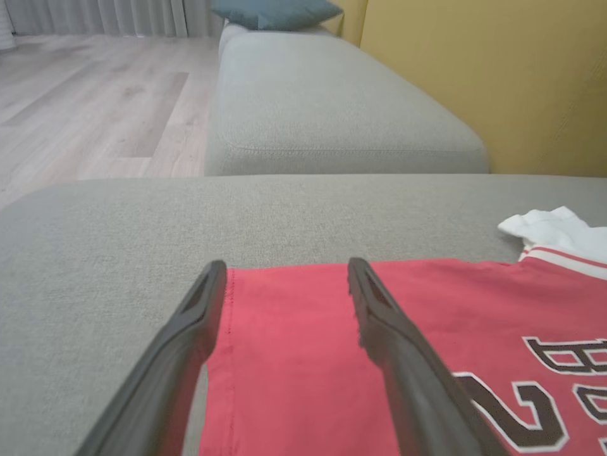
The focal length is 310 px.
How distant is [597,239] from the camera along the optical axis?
0.298 metres

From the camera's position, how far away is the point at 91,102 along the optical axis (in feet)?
5.025

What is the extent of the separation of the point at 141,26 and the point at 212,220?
3.657m

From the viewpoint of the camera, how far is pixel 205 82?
1922 mm

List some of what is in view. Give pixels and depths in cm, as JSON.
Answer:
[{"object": "red cloth", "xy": [285, 354], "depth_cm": 18.8}]

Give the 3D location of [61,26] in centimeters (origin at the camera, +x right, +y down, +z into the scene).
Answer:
(-237.2, -198.6, 285.4)

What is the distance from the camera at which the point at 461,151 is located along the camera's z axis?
61.7 centimetres

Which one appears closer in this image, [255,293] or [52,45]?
[255,293]

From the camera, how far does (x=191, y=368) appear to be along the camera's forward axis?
0.070 metres

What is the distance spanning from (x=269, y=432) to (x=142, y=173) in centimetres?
109.0

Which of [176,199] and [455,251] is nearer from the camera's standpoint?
[455,251]

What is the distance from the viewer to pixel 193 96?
1702mm

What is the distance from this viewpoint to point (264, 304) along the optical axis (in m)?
0.214

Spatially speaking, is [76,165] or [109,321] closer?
[109,321]

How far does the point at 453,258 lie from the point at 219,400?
210mm

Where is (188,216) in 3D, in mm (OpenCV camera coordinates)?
(-118, -12, 311)

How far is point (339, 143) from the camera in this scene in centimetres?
56.6

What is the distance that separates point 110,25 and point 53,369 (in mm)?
3867
